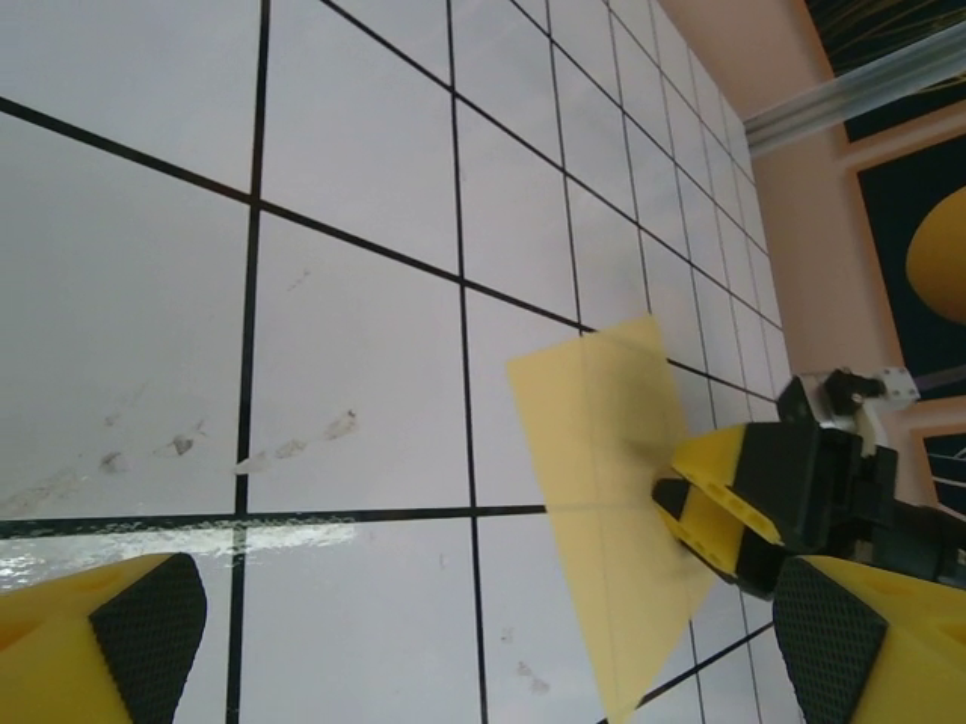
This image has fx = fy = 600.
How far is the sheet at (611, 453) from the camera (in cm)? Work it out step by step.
Actual span ≈ 18.9 cm
Edge pixels: (579, 338), (669, 654)
Span in the image = √((669 - 579)² + (654 - 338)²) = 329 px
Distance = focal length × actual span / span in the image = 600 × 18.9 / 329 = 34.5 cm
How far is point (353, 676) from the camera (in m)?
0.185
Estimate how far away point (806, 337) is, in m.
0.766
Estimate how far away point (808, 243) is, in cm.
78.9
